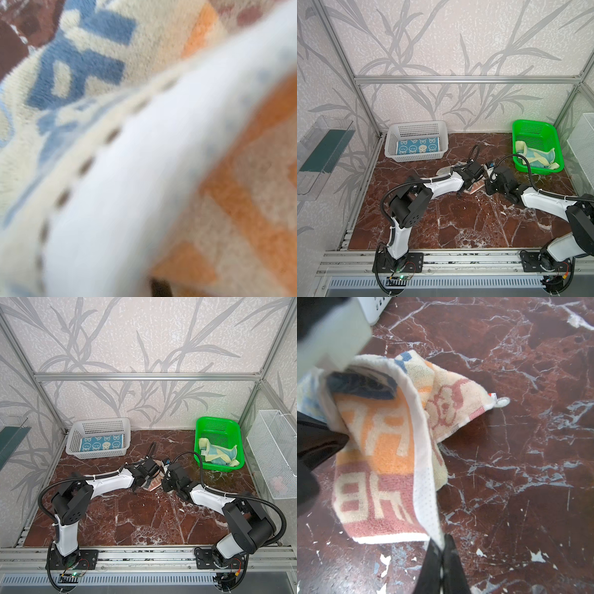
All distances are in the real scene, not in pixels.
direct distance the spot at <75, 37>–the spot at <1, 122> = 64 millimeters.
the spot at <26, 12> or the spot at <55, 63> in front = The spot at <55, 63>.
the spot at <171, 26> observed depth = 99 millimeters.
depth order the spot at <1, 122> vs the spot at <111, 81> - farther = The spot at <1, 122>.
the spot at <75, 37> depth estimate = 107 millimeters.
depth reading for the spot at <15, 80> = 129 millimeters.
